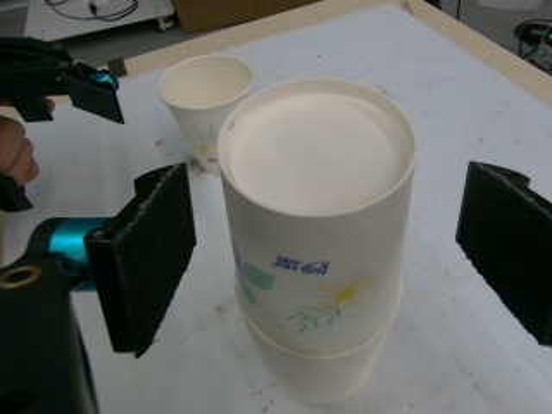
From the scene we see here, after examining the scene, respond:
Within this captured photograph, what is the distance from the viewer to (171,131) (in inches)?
14.98

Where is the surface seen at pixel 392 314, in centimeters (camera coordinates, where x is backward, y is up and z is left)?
(-15.2, -4.4, -4.8)

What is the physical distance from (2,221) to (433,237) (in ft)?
1.169

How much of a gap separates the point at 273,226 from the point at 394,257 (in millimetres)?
45

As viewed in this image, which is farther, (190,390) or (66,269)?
(190,390)

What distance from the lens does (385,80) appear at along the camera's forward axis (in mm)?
404

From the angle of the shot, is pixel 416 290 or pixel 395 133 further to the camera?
pixel 416 290

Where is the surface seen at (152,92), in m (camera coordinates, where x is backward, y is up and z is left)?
(-0.426, 0.128, 0.137)

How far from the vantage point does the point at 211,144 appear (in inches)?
11.93

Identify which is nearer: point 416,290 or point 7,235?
point 416,290

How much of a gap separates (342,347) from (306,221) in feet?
0.239

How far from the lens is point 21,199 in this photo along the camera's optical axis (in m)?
0.190

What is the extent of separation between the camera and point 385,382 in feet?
0.726

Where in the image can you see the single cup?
(206,104)

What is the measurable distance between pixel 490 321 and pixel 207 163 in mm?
244

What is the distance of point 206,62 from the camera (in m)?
0.311

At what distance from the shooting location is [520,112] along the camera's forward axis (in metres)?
0.353

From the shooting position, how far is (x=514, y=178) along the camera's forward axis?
0.091m
